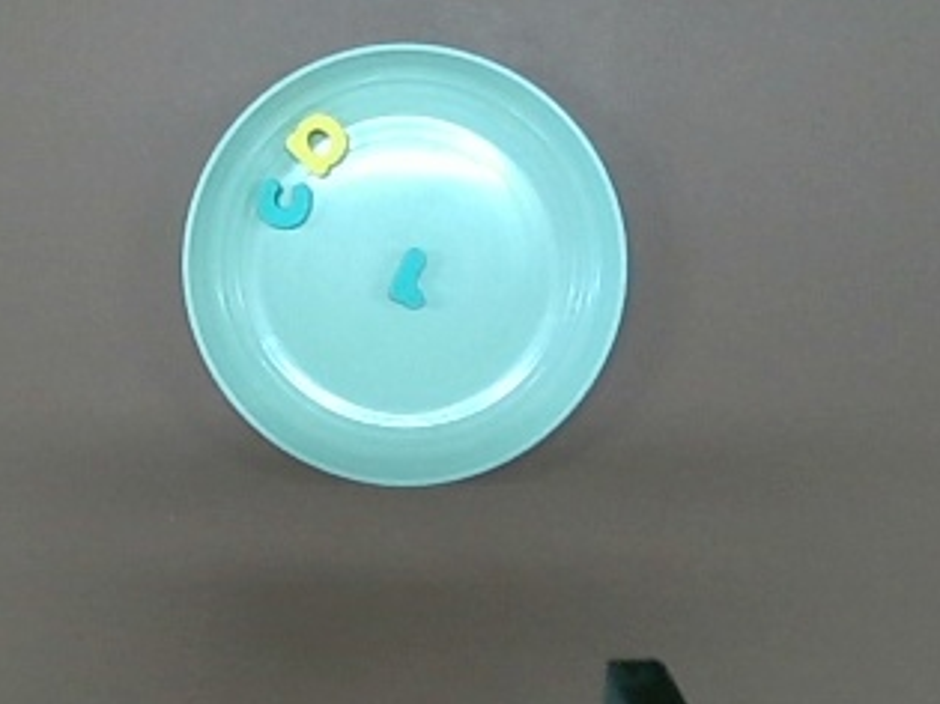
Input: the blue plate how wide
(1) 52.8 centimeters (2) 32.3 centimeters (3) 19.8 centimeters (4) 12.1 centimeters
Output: 3
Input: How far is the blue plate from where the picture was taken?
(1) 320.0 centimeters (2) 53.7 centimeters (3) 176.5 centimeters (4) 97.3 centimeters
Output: 2
